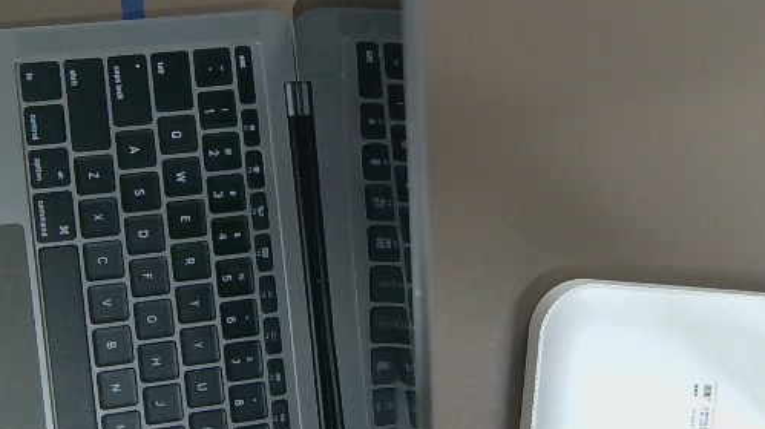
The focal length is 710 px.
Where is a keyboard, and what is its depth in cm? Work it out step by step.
Location: (160, 281)
Edges: (44, 311), (279, 285)
Size in the image = √((279 − 44)² + (311 − 285)²) = 236 px
Physical size ≈ 10.2 cm
Distance = focal length × physical size ÷ size in the image = 710 × 10.2 ÷ 236 = 30.7 cm
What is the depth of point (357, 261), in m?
0.220
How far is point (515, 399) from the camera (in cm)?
34.7
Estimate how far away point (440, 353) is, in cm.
34.1
